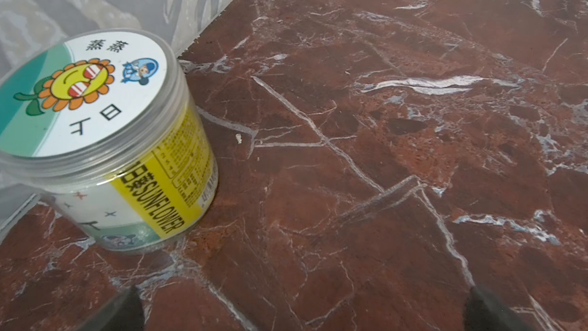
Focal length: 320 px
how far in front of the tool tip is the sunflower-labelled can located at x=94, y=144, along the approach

Looks like 46 mm.

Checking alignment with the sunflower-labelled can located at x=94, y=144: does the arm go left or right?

Left, I think.

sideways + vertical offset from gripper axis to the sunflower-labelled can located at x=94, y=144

It's 80 mm to the left and 25 mm up.

